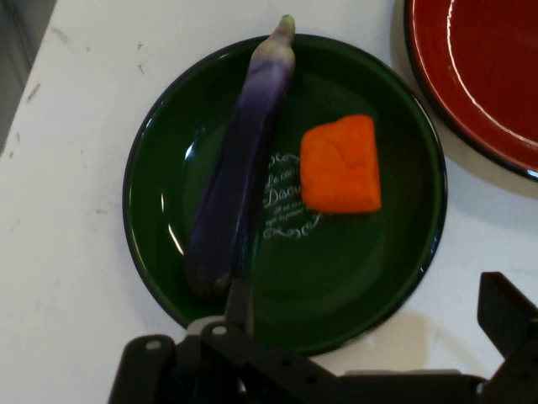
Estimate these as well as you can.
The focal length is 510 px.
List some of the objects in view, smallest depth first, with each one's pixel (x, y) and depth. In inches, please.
- orange block: [340, 167]; 12.5 in
- purple eggplant: [223, 232]; 13.4 in
- green plate: [319, 283]; 14.2 in
- red plate: [476, 61]; 14.2 in

